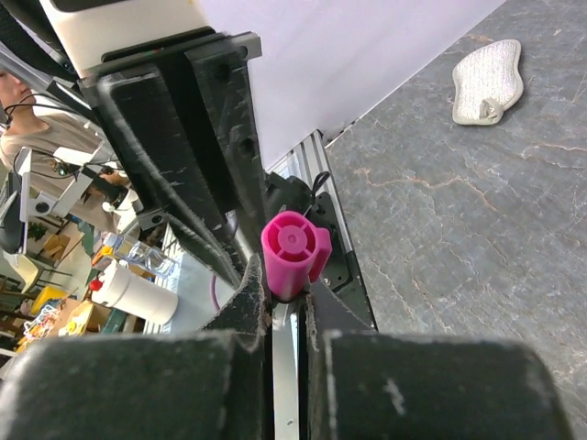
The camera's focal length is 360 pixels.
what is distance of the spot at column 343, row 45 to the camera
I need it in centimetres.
~67.2 cm

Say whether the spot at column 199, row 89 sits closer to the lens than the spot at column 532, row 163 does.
yes

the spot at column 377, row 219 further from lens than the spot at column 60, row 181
no

